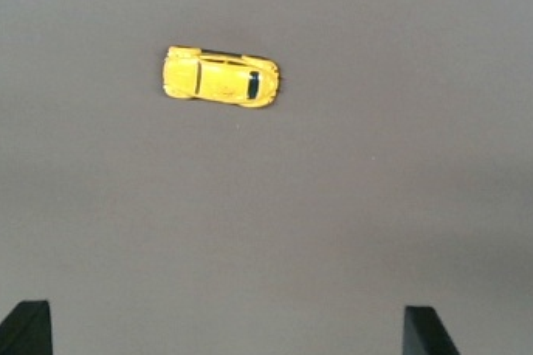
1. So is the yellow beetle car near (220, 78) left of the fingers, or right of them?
left
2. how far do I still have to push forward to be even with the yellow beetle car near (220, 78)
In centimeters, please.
38.1 centimetres
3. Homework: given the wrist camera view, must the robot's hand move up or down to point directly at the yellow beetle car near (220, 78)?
up
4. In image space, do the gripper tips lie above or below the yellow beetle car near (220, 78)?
below
